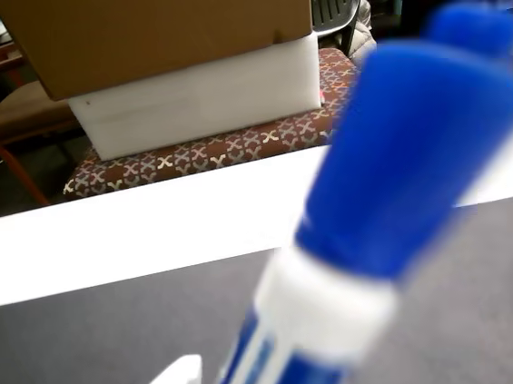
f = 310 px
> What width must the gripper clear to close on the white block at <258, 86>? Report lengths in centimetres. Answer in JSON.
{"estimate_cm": 10.9}
